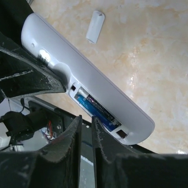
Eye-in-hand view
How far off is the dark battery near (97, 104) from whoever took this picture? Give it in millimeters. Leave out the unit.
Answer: 139
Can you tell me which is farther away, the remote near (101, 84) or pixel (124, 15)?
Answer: pixel (124, 15)
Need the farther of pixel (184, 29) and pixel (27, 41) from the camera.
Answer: pixel (184, 29)
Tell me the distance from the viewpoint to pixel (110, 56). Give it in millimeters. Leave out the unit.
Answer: 338
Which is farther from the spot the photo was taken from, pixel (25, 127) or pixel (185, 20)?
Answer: pixel (25, 127)
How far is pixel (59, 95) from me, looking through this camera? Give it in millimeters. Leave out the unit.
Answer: 499
